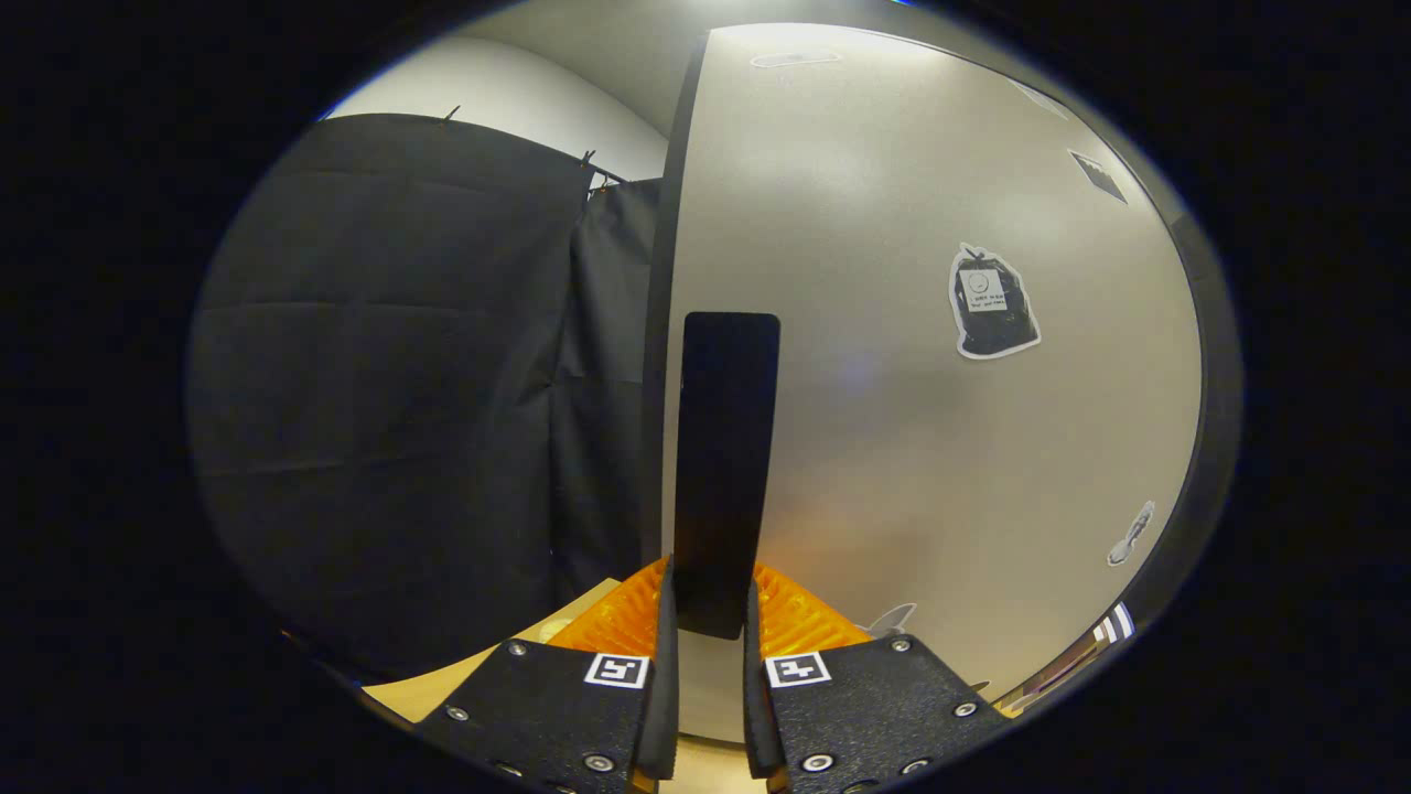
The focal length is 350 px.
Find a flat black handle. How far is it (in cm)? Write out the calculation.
Pixel: (722, 464)
Endpoints: (677, 473), (766, 478)
Size in the image = √((766 − 677)² + (478 − 473)²) = 89 px
True size ≈ 3.1 cm
Distance = focal length × true size / size in the image = 350 × 3.1 / 89 = 12.2 cm
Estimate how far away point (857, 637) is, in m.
0.074
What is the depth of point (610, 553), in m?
0.925
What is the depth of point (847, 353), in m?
0.131
